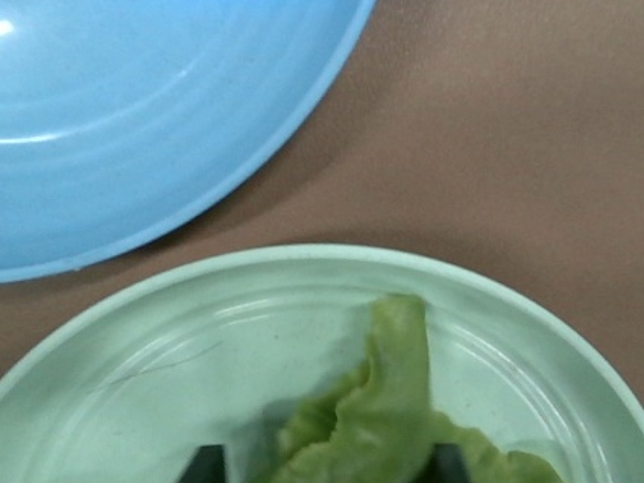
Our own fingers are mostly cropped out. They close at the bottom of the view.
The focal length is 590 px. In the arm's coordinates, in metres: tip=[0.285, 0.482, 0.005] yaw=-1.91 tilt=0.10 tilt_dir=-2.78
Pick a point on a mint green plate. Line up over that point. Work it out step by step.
Mint green plate: at (122, 404)
Spot straight below the gripper: (329, 468)
Error right in the image: about -0.057 m
Error up in the image: about 0.019 m
Image right, in the arm's axes = (cos(yaw), sin(yaw)) = (cos(-1.91), sin(-1.91)) = (-0.333, -0.943)
Image up, in the arm's axes = (-sin(yaw), cos(yaw)) = (0.943, -0.333)
Move = error right * image right + error up * image up = -0.057 * (-0.333, -0.943) + 0.019 * (0.943, -0.333) = (0.037, 0.047) m
Target = tip + move = (0.285, 0.482) + (0.037, 0.047) = (0.322, 0.529) m
Length of the move = sqrt(0.037^2 + 0.047^2) = 0.060 m
Lined up before moving (within 0.02 m)? 0.060 >= 0.02, so no
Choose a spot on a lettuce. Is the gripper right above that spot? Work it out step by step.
Lettuce: at (365, 480)
Spot straight below the gripper: (329, 468)
Error right in the image: about 0.008 m
Error up in the image: about 0.006 m (measured parallel to the ground, though from here the point appears below the landing spot)
Image right, in the arm's axes = (cos(yaw), sin(yaw)) = (cos(-1.91), sin(-1.91)) = (-0.333, -0.943)
Image up, in the arm's axes = (-sin(yaw), cos(yaw)) = (0.943, -0.333)
Move = error right * image right + error up * image up = 0.008 * (-0.333, -0.943) + 0.006 * (0.943, -0.333) = (0.003, -0.010) m
Target = tip + move = (0.285, 0.482) + (0.003, -0.010) = (0.288, 0.472) m
Length of the move = sqrt(0.003^2 + (-0.010)^2) = 0.010 m
Lined up (within 0.02 m)? 0.010 < 0.02, so yes
